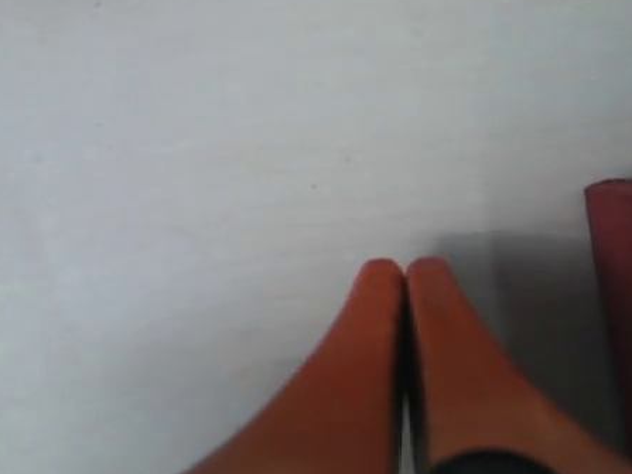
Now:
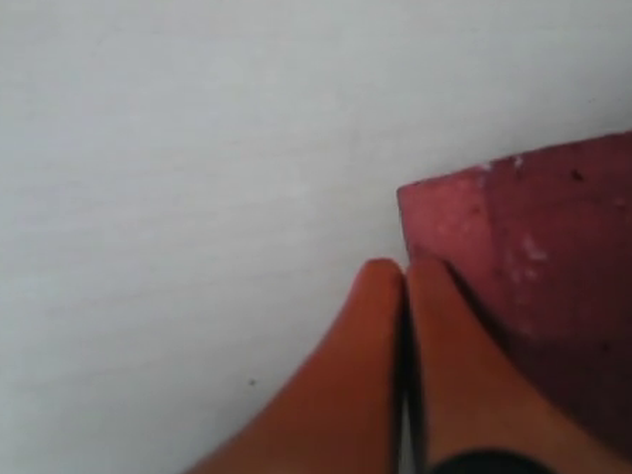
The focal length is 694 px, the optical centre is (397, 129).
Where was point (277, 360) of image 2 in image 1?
out of view
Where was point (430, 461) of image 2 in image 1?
on the gripper
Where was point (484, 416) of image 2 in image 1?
on the gripper
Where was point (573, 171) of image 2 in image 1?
moved
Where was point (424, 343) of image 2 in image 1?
on the gripper
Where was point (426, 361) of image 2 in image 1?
on the gripper
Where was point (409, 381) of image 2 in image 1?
on the gripper
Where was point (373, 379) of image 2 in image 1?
on the gripper
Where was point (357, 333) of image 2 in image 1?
on the gripper
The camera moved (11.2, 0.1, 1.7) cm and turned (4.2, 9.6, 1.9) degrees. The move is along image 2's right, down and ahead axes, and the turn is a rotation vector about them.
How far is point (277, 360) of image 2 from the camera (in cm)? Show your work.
Match in image 1: out of view, so can't triangulate
Estimated depth ≈ 14.2 cm
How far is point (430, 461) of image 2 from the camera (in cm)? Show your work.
Match in image 1: it moves with the camera, so can't triangulate
Estimated depth ≈ 6.4 cm
